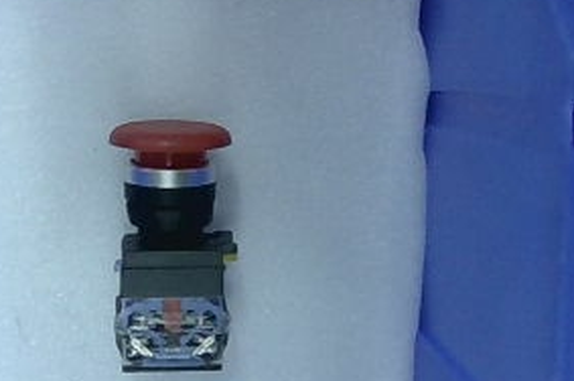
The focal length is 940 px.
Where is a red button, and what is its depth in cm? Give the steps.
Position in the image: (161, 142)
Edge pixels: (114, 144), (228, 144)
Apparent span = 228 − 114 = 114 px
Physical span ≈ 3.5 cm
Depth = focal length × physical span / apparent span = 940 × 3.5 / 114 = 28.9 cm
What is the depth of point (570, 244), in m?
0.22
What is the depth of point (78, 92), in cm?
31.9
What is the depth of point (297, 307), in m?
0.33
